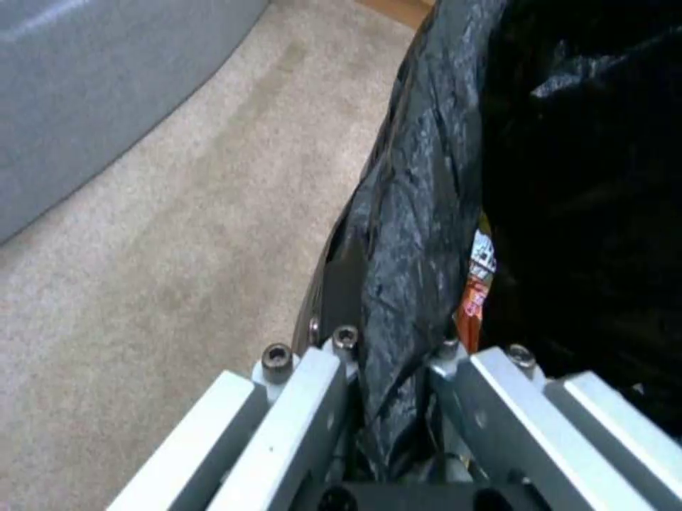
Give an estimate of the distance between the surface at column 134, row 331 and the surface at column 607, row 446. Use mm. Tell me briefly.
Looks like 467 millimetres.
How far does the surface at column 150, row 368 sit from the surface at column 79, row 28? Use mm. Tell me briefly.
Looks like 318 millimetres.
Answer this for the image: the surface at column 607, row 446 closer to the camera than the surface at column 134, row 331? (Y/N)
Y
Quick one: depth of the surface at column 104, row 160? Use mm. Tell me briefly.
Approximately 507 millimetres.
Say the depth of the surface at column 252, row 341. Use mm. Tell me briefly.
I'd estimate 437 millimetres.
